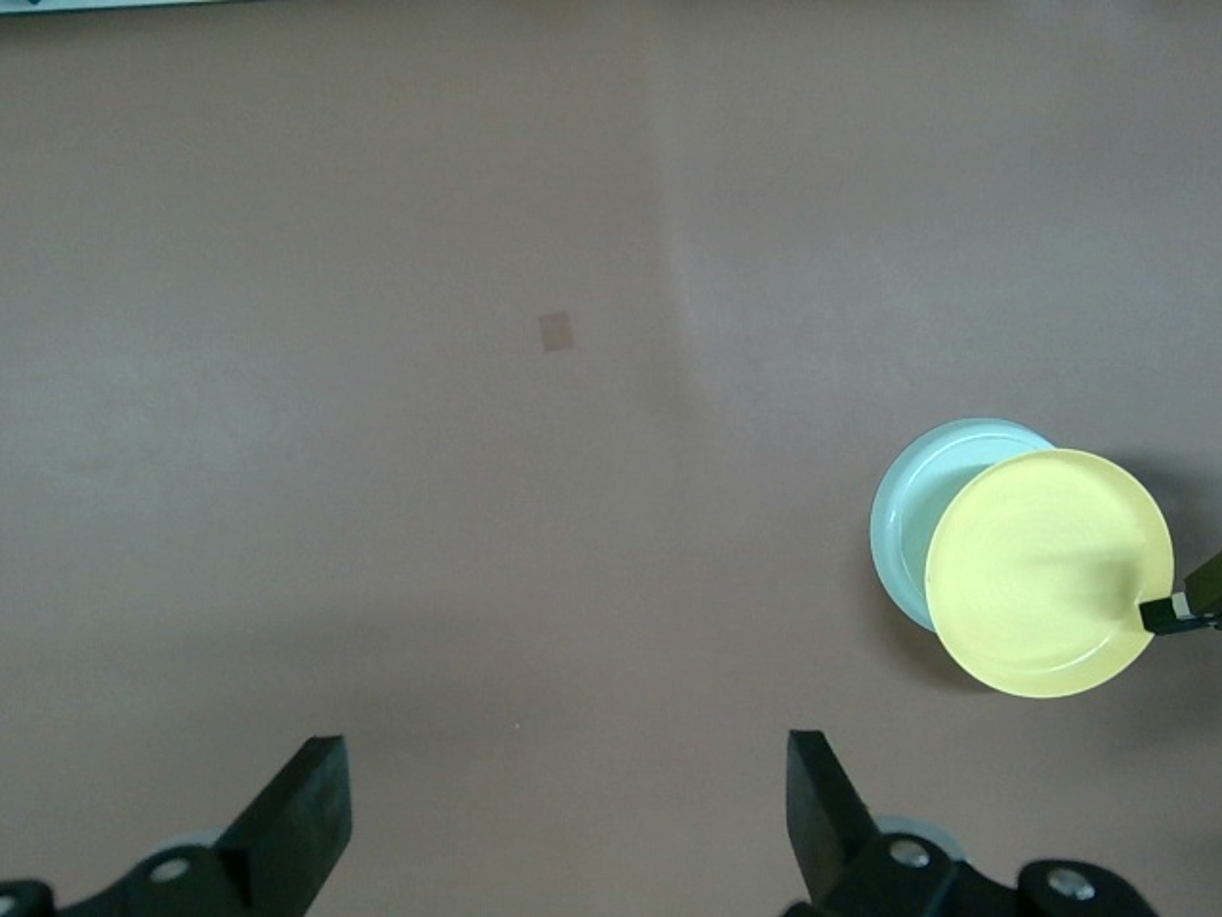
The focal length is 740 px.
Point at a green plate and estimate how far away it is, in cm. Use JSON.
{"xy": [913, 512], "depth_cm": 57.3}
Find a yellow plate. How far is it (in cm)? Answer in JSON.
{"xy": [1047, 570], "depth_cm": 49.8}
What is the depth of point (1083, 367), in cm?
59.5
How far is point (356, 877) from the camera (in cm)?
59.5
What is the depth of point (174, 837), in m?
0.594
